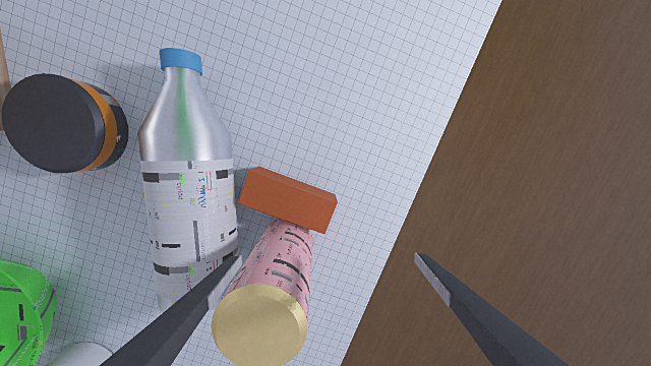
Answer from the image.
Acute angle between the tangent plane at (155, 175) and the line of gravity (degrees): 74
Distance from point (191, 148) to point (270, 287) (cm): 12.0
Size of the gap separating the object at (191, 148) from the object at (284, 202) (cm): 0.5
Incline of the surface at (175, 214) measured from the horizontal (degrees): 6
